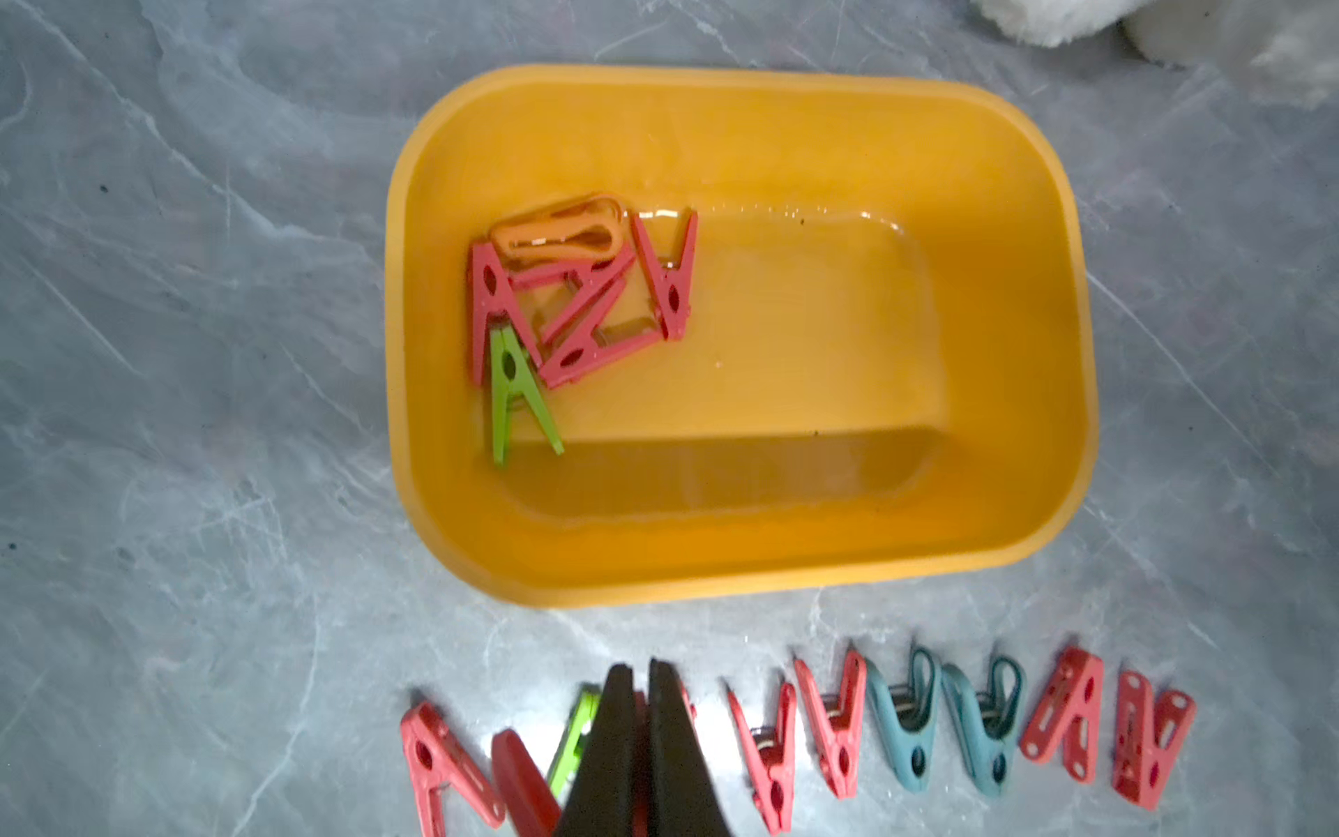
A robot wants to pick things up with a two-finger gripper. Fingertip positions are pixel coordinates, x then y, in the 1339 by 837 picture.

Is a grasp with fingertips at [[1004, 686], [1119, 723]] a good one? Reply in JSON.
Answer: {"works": false, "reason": "blocked"}

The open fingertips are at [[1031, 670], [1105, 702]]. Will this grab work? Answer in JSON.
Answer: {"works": true}

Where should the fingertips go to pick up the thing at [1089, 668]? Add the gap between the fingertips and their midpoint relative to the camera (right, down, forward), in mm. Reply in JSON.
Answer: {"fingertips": [[1023, 689], [1104, 724]], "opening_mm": 48, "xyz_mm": [206, 133, 231]}

